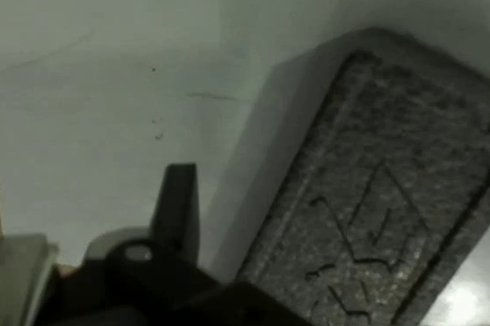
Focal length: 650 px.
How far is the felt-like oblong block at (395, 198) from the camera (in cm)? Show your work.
Actual span ≈ 5.0 cm
Edges: (298, 149), (478, 240)
Span in the image = √((478 - 298)² + (240 - 149)²) = 202 px
Distance = focal length × actual span / span in the image = 650 × 5.0 / 202 = 16.1 cm
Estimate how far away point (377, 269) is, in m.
0.173
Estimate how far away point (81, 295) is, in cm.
11.0
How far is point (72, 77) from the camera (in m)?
0.219
